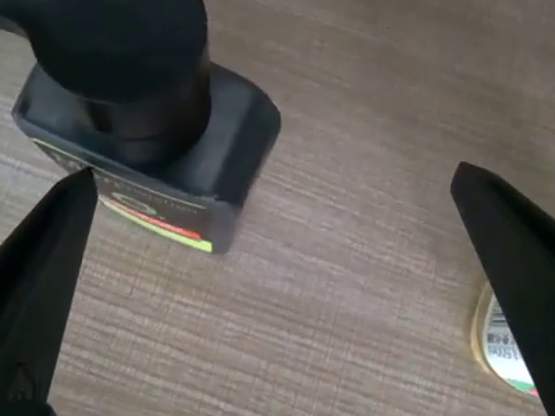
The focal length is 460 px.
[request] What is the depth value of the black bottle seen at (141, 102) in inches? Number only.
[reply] 3.1
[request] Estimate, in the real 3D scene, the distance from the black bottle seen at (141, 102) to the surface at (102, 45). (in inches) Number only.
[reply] 0.5
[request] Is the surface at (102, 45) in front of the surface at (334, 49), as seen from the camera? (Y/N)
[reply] Y.
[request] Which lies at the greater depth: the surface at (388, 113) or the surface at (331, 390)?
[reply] surface at (388, 113)
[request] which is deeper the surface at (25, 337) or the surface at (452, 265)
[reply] surface at (452, 265)
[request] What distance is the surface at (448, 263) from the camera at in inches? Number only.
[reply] 8.8
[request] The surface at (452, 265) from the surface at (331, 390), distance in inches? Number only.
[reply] 3.2
